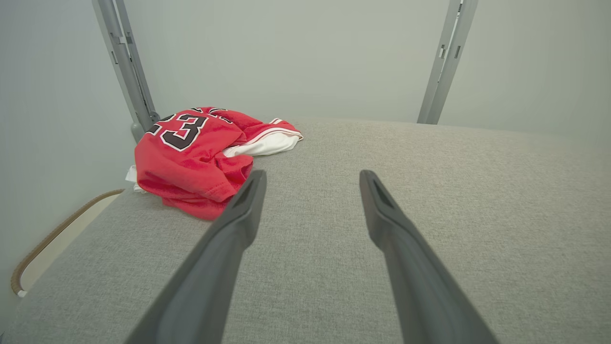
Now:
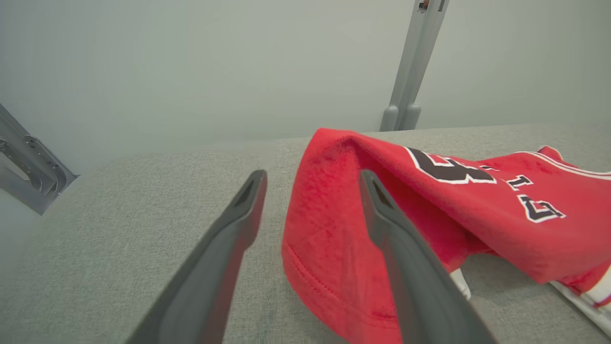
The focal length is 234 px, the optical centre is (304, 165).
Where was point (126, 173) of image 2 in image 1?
hidden
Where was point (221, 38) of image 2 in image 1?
[303, 61]
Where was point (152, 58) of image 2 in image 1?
[255, 69]
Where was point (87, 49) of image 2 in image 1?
[217, 58]
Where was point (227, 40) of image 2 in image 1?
[307, 62]
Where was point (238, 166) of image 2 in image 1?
[314, 119]
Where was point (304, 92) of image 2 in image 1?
[352, 104]
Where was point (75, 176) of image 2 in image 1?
hidden
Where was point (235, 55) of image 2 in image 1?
[309, 72]
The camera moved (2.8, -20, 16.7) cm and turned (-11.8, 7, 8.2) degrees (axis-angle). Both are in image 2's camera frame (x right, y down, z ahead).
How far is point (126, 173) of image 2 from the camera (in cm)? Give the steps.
Same point in image 1: hidden, so can't triangulate
Depth by eye ≈ 31.1 cm
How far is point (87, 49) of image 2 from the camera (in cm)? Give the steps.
Same point in image 1: (217, 58)
Lens distortion: too large to triangulate
Depth by eye ≈ 46.3 cm
